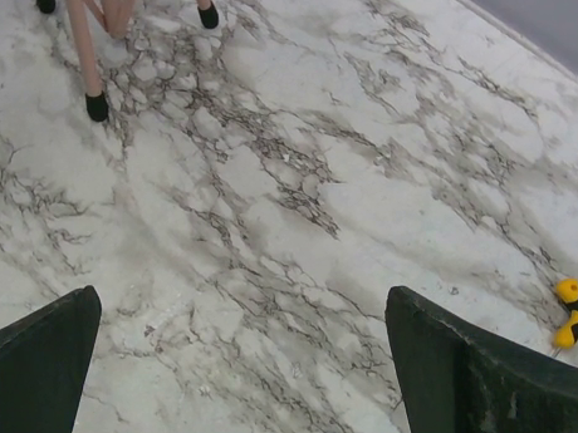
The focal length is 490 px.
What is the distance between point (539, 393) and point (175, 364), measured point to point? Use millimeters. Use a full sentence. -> The 3D distance between point (539, 393) and point (175, 364) comes to 321 mm.
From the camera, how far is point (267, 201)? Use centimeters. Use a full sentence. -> In camera coordinates, point (267, 201) has a depth of 43.1 cm.
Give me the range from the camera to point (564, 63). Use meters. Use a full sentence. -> From the lens, point (564, 63) is about 0.552 m away.
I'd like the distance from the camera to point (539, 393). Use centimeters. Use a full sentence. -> The distance between the lens and point (539, 393) is 6.9 cm.
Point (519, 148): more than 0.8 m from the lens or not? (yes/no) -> no
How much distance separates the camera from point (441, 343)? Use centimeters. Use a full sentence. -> The estimated depth of point (441, 343) from the camera is 10.5 cm.
